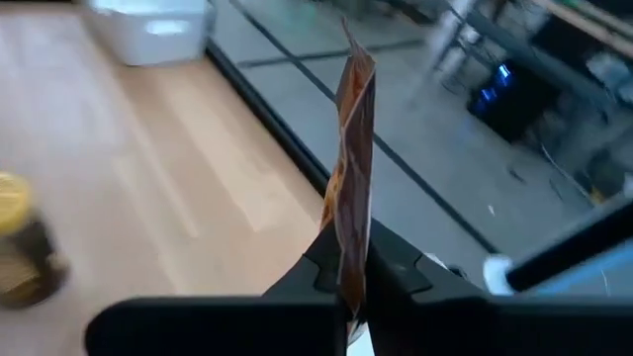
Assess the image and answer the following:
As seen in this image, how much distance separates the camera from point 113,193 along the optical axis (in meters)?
0.325

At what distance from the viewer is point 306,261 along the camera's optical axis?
73 millimetres

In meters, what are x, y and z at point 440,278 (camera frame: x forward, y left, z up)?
(0.064, -0.025, -0.020)

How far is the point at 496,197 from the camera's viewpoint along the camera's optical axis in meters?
1.979

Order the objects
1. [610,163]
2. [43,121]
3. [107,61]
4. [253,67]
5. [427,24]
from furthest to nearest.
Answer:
[427,24] > [610,163] > [253,67] > [107,61] > [43,121]

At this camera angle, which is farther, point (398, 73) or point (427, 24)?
point (427, 24)

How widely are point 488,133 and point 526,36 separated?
799mm

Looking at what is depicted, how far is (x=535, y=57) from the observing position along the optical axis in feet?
7.442

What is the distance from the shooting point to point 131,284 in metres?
0.276

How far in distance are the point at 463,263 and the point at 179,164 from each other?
4.966ft

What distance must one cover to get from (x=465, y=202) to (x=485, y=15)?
67.69 inches

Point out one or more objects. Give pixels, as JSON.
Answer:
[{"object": "brown-orange packet", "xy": [353, 168]}]

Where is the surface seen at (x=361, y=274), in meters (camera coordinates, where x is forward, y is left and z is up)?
(0.076, -0.011, -0.022)

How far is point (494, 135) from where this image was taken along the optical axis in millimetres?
2497

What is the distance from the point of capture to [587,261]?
121.5 centimetres

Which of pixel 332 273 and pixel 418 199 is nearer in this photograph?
pixel 332 273

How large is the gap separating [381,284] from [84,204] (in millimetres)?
333

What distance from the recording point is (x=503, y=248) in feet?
5.574
